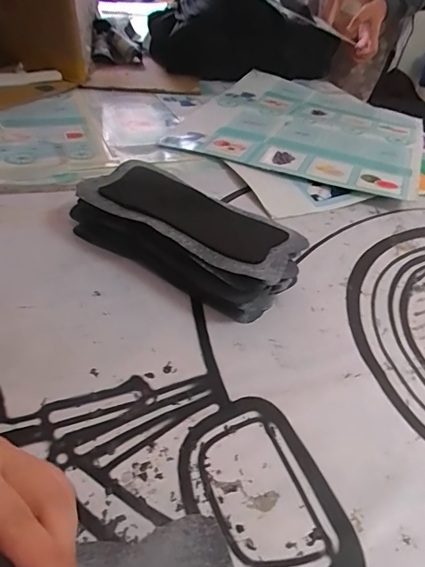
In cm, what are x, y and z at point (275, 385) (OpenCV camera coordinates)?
(5.0, 8.1, 33.9)

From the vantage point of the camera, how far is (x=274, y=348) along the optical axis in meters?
0.37

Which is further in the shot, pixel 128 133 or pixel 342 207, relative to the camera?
pixel 128 133

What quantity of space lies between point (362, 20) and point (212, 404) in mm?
1001

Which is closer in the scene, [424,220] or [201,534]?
[201,534]

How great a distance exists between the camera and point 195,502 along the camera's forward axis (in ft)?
0.88

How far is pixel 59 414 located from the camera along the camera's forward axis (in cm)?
30.7

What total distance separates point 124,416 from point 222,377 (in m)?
0.08

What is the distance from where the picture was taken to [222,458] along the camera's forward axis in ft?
0.96

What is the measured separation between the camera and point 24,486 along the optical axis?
195 millimetres

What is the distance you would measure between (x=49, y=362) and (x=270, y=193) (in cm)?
36.4

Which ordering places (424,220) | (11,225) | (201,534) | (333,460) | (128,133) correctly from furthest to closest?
(128,133)
(424,220)
(11,225)
(333,460)
(201,534)

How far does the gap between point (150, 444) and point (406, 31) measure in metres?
1.34

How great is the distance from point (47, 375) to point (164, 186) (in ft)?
0.78

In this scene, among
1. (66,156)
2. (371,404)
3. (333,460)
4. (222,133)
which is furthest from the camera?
(222,133)

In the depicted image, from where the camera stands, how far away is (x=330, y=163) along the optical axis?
2.100 ft

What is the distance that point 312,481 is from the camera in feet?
0.95

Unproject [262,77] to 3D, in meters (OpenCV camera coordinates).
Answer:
(0.111, -0.459, 0.955)

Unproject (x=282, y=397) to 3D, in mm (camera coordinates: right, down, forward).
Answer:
(54, 88, 330)

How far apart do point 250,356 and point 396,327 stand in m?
0.15

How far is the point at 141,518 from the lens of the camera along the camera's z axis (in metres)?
0.26

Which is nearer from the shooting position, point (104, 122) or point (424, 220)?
point (424, 220)

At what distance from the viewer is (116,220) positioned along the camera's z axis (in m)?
0.43
